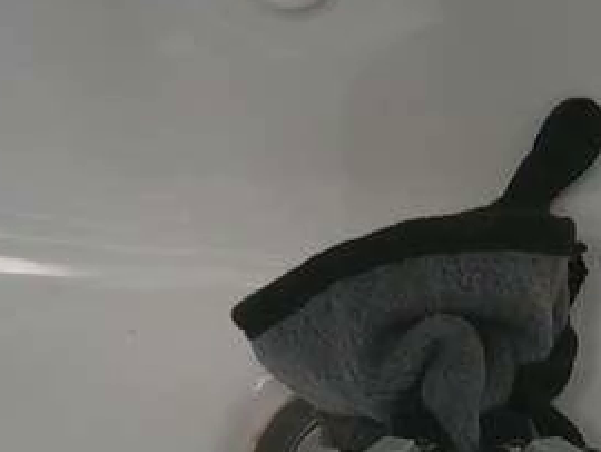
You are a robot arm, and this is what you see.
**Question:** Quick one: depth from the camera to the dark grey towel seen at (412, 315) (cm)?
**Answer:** 18.2 cm, roughly.

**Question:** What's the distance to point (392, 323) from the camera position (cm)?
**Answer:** Looks like 18.3 cm.

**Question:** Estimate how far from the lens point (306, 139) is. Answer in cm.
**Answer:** Close to 24.6 cm.

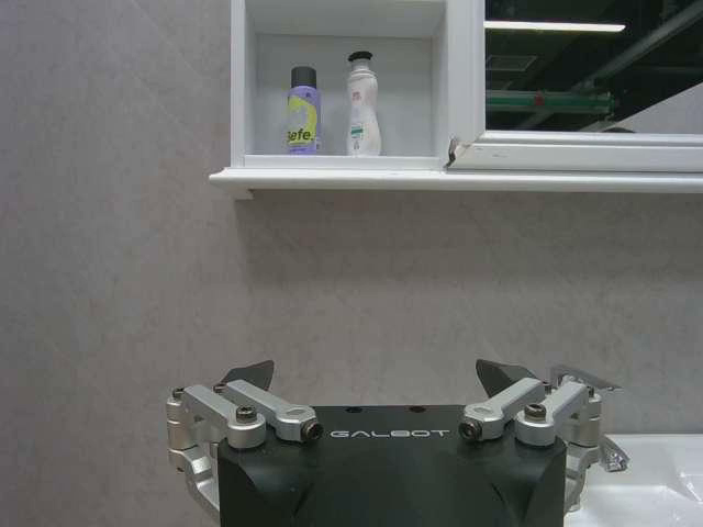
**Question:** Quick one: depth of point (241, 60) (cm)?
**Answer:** 54.7 cm, roughly.

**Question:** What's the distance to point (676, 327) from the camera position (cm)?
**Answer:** Looks like 67.7 cm.

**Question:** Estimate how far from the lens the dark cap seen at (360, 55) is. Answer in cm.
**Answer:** Close to 57.3 cm.

